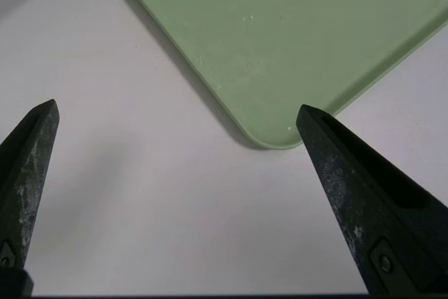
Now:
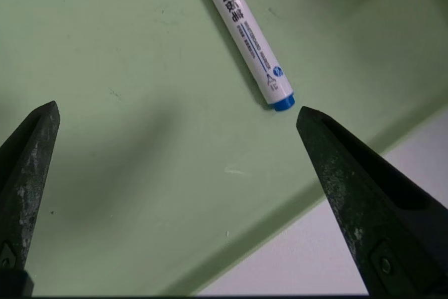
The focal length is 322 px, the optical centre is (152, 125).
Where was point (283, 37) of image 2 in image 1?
out of view
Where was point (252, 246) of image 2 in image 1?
[428, 41]
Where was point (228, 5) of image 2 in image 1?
out of view
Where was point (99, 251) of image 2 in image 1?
[316, 47]
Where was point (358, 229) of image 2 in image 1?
on the gripper
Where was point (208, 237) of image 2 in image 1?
[392, 37]
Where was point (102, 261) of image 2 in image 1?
[318, 53]
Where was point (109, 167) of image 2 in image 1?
out of view
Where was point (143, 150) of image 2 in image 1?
out of view
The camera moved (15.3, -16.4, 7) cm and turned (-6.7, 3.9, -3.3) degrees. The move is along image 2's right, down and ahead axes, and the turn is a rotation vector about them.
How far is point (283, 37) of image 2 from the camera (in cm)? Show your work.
Match in image 1: out of view, so can't triangulate
Estimated depth ≈ 20.4 cm
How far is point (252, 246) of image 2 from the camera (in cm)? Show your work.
Match in image 1: (428, 41)
Lens distortion: small
With the camera's turn undone = (428, 41) rotated by (6.7, -3.9, 3.3) degrees = (406, 21)
Disparity in y = 21 - 246 = -225 px
Pixels from centre = 21 - 125 = -104 px
Depth = (focal length · move down - pixels from centre · move ahead) / disparity = (322 · (-16.4) - (-104) · 7) / (-225) = (-5280.8 - (-728)) / (-225) = -4552.8 / (-225) = 20.2 cm
